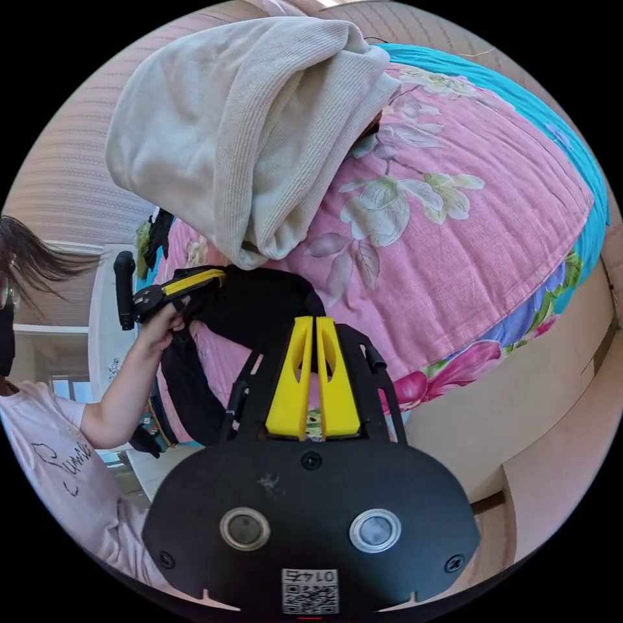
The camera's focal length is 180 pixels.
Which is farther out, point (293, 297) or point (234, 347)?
point (234, 347)
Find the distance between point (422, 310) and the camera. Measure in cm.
14.0
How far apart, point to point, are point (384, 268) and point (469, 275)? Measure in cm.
7.8
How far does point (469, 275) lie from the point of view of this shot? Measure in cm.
11.6
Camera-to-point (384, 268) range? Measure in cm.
15.7
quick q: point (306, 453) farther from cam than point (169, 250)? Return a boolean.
False
